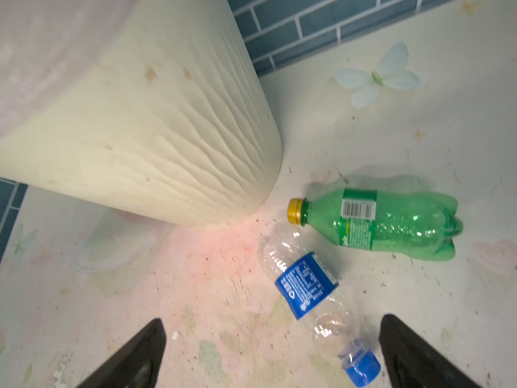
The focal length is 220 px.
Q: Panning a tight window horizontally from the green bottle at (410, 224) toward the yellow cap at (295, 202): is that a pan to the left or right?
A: left
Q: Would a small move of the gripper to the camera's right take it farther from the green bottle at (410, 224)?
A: no
